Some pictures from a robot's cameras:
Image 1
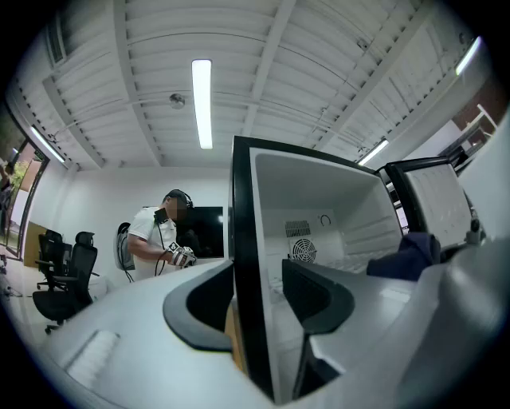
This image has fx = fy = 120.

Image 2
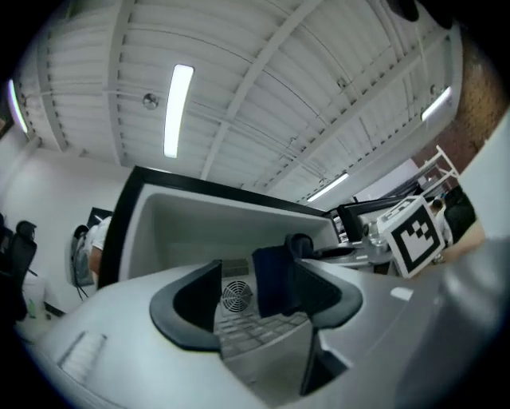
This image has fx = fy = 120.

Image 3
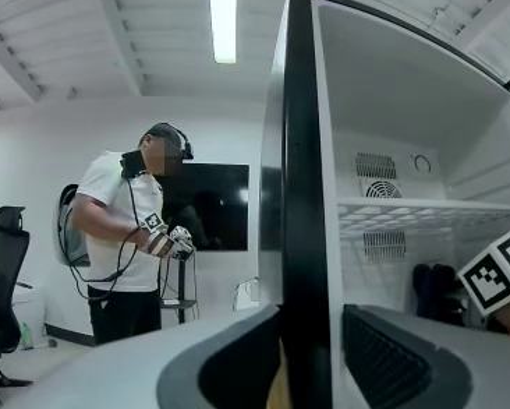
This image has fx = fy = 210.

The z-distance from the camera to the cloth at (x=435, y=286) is 0.25 m.
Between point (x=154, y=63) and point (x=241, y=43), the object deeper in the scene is point (x=154, y=63).
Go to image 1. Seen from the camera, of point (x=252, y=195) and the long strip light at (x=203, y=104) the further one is the long strip light at (x=203, y=104).
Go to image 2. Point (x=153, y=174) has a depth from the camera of 0.11 m.
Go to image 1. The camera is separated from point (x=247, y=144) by 0.16 m.
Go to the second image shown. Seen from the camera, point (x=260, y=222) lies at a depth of 0.21 m.
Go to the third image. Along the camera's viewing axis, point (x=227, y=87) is 2.40 m out.
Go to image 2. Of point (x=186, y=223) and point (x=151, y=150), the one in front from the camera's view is point (x=186, y=223).
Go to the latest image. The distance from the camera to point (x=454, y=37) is 1.11 m.
